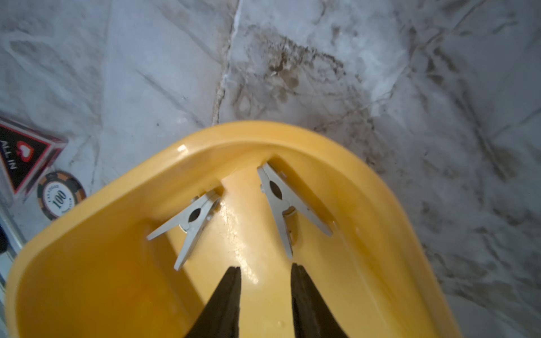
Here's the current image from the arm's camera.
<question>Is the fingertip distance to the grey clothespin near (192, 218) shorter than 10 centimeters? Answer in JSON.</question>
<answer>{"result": true}</answer>
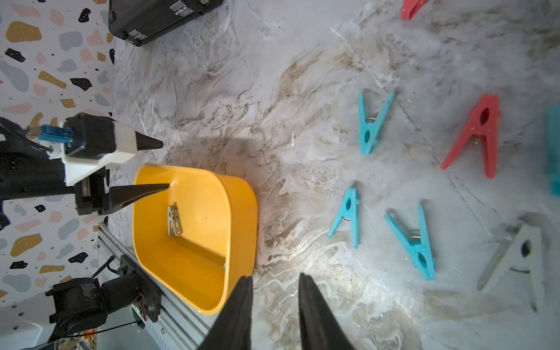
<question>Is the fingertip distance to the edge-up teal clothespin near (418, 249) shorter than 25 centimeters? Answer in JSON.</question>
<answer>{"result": true}</answer>
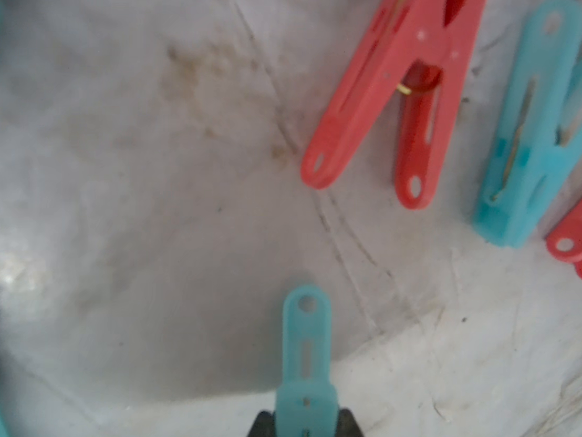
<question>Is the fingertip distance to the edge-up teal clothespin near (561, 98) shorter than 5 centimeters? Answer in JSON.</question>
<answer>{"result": false}</answer>
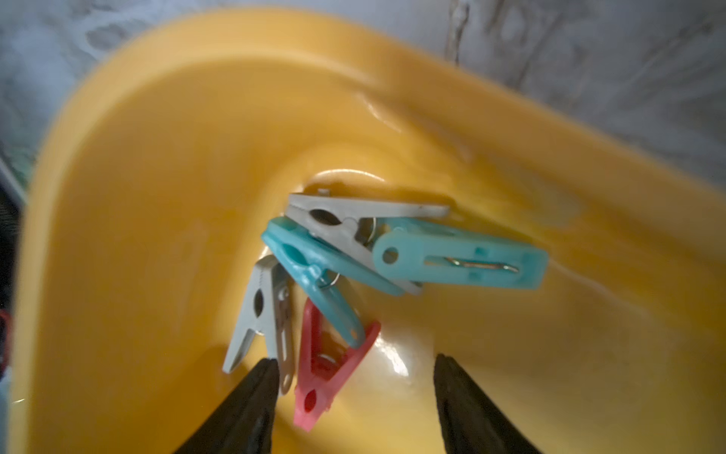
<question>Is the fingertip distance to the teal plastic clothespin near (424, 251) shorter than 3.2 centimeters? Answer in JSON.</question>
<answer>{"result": false}</answer>
